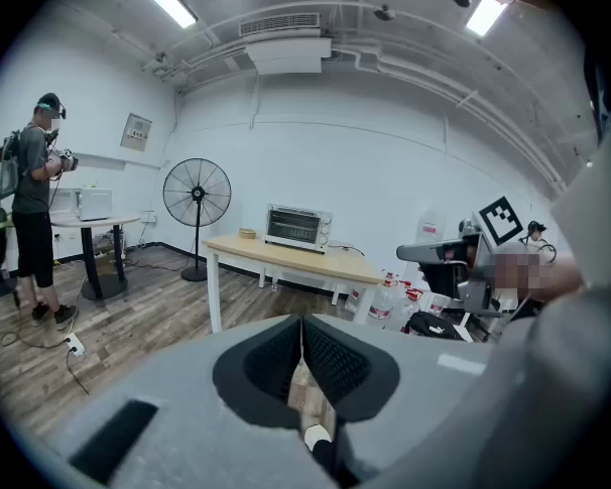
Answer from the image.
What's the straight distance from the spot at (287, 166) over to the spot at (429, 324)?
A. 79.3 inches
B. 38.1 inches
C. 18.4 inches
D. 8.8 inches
A.
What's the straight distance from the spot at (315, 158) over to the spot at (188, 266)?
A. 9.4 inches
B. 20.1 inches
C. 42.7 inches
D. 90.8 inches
D.
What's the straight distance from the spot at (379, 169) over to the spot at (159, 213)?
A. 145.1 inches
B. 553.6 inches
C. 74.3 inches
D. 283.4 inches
A.
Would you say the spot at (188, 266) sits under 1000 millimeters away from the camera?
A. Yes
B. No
B.
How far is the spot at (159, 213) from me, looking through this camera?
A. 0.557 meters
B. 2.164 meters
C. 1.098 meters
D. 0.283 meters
B.
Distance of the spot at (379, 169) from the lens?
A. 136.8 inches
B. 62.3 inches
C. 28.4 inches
B.
